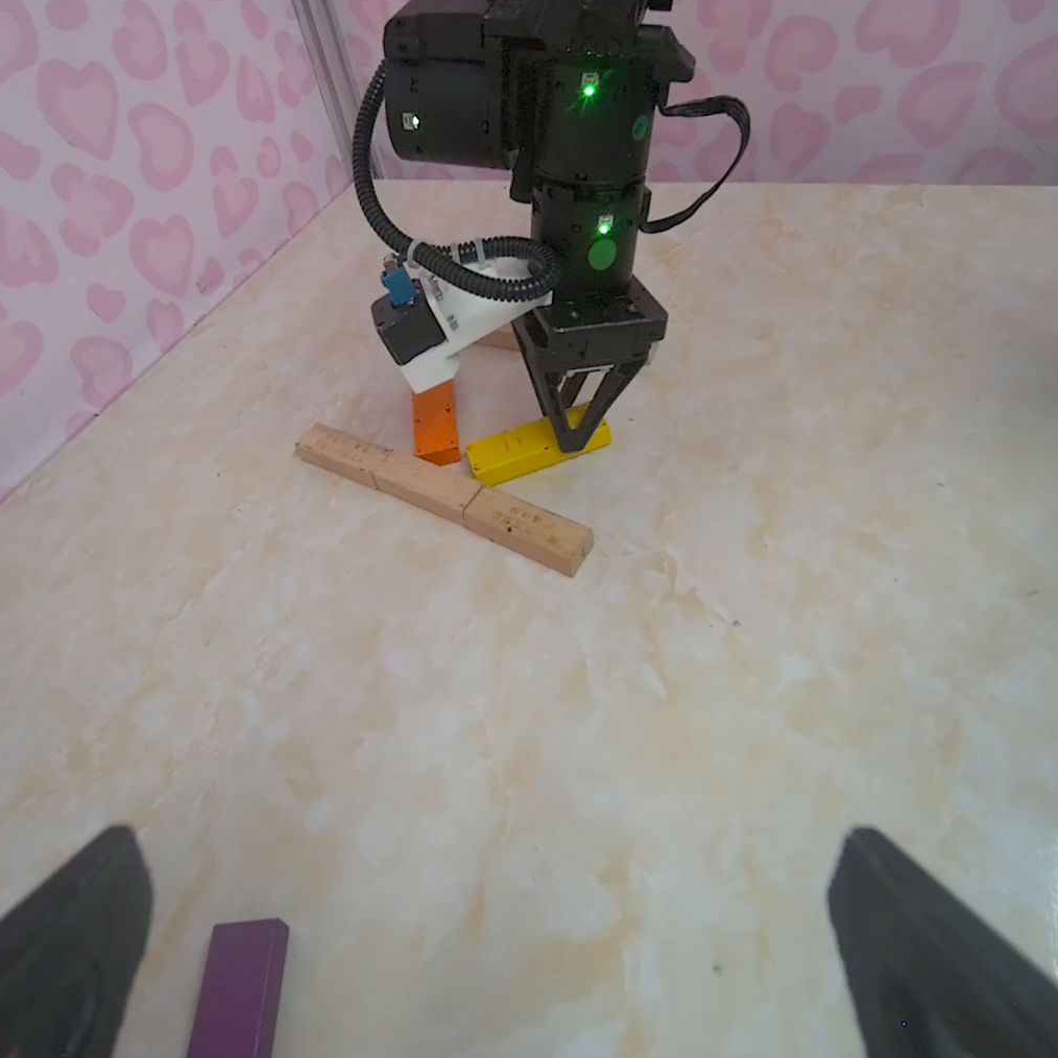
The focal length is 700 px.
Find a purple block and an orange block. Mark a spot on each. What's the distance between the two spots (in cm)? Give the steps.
Purple block: at (236, 1006), depth ≈ 27.1 cm
Orange block: at (436, 422), depth ≈ 48.6 cm
Gap across the image ≈ 23.2 cm
Depth gap = 48.6 − 27.1 = 21.5 cm
Distance = √(gap across the image² + depth gap²) = √(23.2² + 21.5²) = 31.6 cm
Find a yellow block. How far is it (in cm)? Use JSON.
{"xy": [522, 453], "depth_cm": 44.6}
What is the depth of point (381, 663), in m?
0.38
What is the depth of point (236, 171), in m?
0.73
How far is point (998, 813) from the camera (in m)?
0.27
